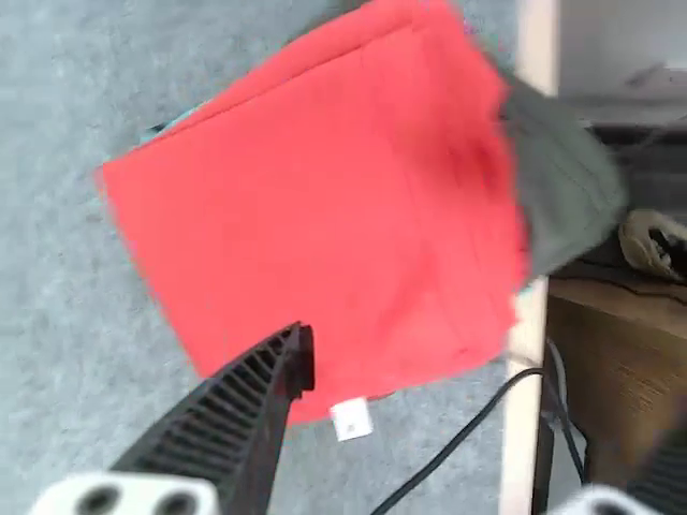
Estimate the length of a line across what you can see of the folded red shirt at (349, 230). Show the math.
Actual size ≈ 16.6 cm
Opposite edges: (261, 66), (430, 379)
Size in the image = √((430 − 261)² + (379 − 66)²) = 356 px
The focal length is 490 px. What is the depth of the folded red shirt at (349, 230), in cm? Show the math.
Distance = focal length × actual size ÷ size in the image = 490 × 16.6 ÷ 356 = 22.8 cm
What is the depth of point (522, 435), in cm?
24.8
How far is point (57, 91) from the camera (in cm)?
25.7
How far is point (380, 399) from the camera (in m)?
0.255
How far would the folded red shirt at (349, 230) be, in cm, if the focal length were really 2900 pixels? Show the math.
Distance = focal length × actual size ÷ size in the image = 2900 × 16.6 ÷ 356 = 135.2 cm
